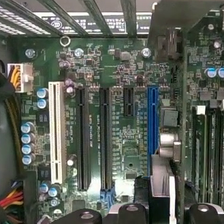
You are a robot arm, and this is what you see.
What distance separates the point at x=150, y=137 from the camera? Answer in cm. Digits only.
23.0

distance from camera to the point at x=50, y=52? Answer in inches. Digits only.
9.4

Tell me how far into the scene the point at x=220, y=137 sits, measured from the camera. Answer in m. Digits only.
0.227

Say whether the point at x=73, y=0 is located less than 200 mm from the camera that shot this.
Yes

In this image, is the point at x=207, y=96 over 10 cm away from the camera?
Yes

